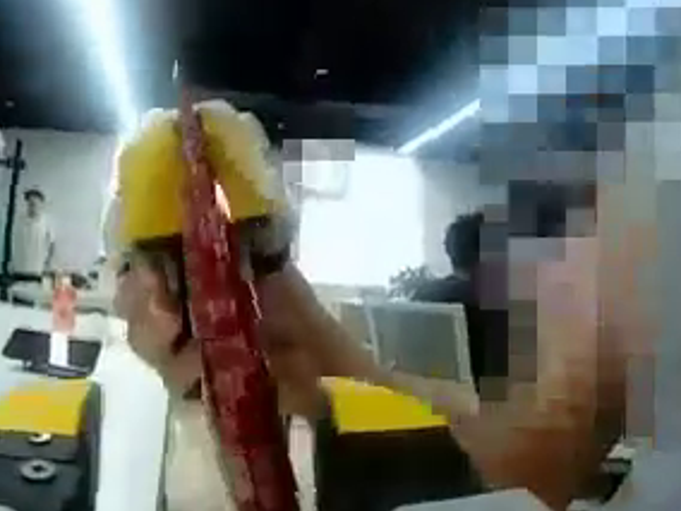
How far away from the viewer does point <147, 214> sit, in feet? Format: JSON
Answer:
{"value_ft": 0.5}
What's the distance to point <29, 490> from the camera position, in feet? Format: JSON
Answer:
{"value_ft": 0.2}
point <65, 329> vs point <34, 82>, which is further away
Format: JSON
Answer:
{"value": "point <34, 82>"}
